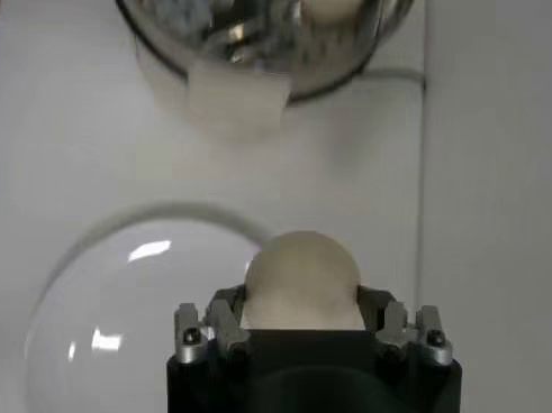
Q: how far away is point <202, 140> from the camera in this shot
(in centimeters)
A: 48.2 centimeters.
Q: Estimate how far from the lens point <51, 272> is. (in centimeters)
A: 42.8 centimeters.
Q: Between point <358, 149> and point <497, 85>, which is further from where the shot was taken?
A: Point <358, 149>.
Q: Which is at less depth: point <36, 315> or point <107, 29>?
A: Point <36, 315>.
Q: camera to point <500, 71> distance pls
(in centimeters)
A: 42.9 centimeters.
